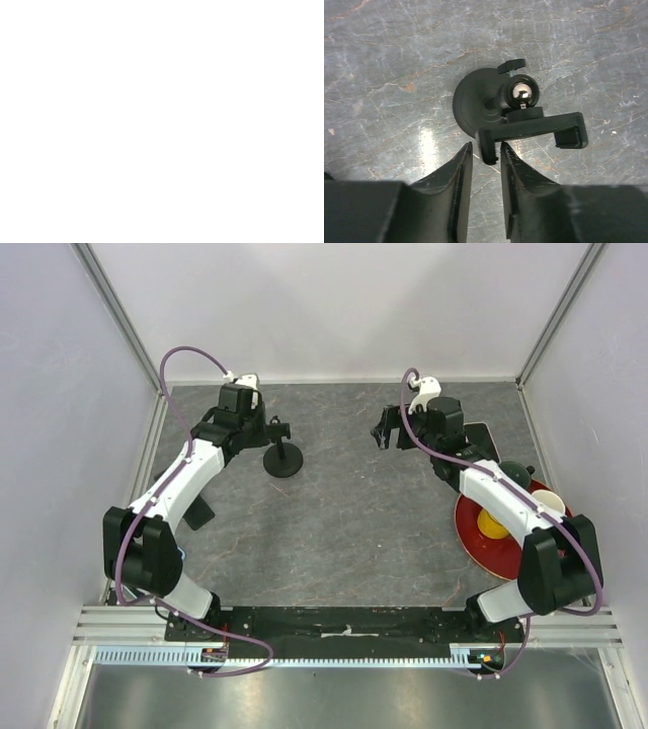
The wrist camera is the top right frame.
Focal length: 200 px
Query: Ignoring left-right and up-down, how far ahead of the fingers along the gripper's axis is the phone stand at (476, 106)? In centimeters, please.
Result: 12cm
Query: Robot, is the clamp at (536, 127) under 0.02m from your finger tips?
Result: Nope
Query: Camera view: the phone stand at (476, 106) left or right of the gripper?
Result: Left
